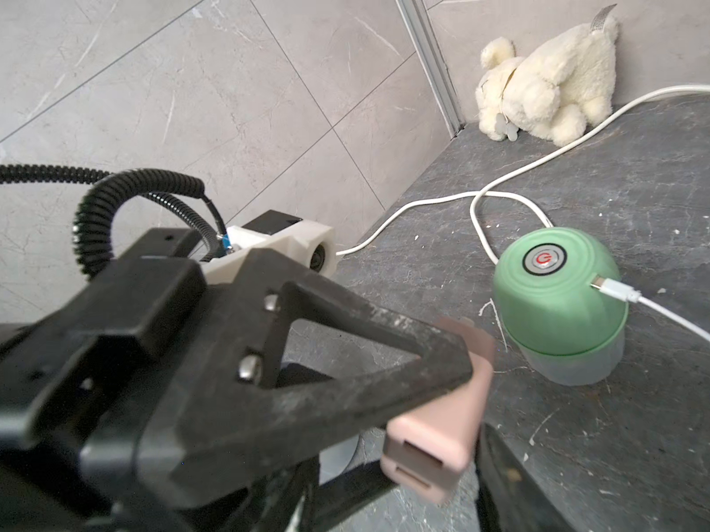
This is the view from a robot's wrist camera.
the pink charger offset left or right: Right by 0.008m.
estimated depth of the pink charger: 0.083m.
